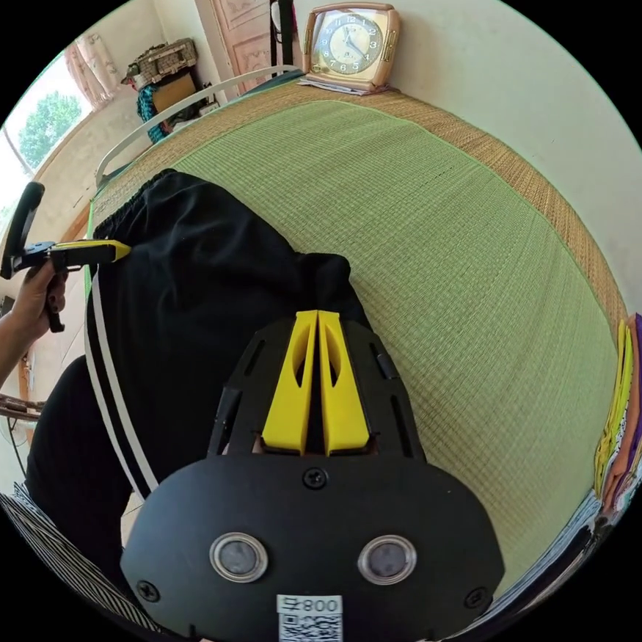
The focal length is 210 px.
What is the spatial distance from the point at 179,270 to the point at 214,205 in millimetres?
90

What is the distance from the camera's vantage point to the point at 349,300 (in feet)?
0.577

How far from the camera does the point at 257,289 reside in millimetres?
179

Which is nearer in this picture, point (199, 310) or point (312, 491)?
point (312, 491)

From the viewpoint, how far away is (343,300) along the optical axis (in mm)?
176

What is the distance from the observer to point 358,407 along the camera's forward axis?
70mm

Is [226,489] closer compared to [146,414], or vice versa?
[226,489]

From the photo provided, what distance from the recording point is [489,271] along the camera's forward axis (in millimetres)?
185

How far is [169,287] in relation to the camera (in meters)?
0.180

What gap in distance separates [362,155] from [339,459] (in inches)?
13.92

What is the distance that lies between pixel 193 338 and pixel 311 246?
14.5 cm

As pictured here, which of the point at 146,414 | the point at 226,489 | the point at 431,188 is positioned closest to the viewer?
the point at 226,489

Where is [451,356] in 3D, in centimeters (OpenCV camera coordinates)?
(11.8, 3.2, 16.4)

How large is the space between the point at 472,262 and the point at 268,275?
8.60 inches

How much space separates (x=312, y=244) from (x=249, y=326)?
0.104 meters

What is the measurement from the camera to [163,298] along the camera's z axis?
178mm

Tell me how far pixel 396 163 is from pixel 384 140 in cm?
7.5

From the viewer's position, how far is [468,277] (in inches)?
7.28

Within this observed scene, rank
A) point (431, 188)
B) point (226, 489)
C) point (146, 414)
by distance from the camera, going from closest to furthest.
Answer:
point (226, 489), point (146, 414), point (431, 188)

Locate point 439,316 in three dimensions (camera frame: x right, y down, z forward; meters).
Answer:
(0.110, -0.004, 0.175)

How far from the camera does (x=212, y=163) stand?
0.273m

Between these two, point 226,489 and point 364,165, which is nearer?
point 226,489

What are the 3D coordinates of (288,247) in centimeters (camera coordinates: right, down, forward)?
(-3.1, -7.1, 19.1)
